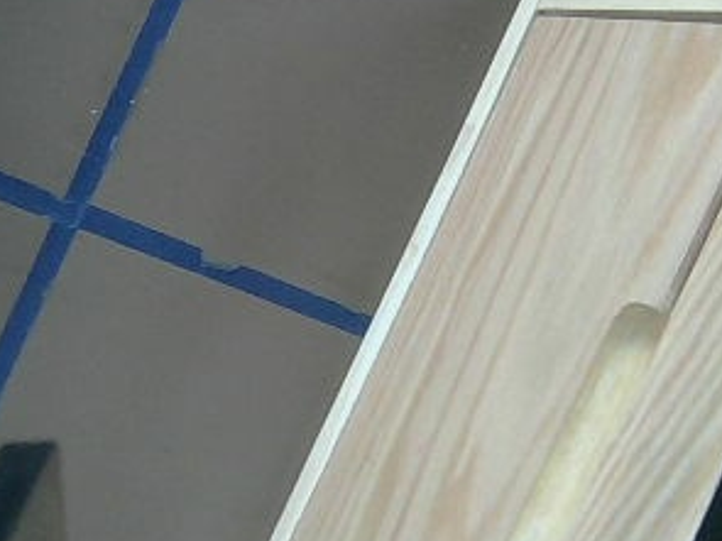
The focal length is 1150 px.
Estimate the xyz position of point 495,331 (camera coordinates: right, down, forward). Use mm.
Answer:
(46, 21, 397)

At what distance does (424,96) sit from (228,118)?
82 mm

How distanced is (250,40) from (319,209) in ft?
0.24

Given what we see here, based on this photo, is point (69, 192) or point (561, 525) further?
point (69, 192)

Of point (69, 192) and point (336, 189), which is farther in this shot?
point (336, 189)

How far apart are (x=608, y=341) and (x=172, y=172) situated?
0.583 ft

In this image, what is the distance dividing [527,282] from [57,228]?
17.2 cm

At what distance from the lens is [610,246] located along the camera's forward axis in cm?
35.9

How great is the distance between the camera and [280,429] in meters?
0.47

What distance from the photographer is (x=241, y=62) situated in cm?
43.0

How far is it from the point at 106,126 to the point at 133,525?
159 millimetres

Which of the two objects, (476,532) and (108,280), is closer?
(476,532)

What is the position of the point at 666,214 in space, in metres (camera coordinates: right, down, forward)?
(0.090, -0.017, 0.341)

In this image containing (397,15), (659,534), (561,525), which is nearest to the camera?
(659,534)

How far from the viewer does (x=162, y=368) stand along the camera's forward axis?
44.7 centimetres

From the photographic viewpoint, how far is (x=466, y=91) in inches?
18.41

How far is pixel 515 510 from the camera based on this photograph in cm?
35.4

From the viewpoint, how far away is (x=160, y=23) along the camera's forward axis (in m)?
0.41

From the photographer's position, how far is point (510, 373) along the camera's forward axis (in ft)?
1.25

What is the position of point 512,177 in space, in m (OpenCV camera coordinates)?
(0.056, -0.034, 0.423)

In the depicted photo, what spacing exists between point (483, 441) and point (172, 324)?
0.14 meters

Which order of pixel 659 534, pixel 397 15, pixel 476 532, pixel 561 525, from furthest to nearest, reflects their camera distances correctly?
pixel 397 15, pixel 476 532, pixel 561 525, pixel 659 534

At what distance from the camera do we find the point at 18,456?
13.8 cm
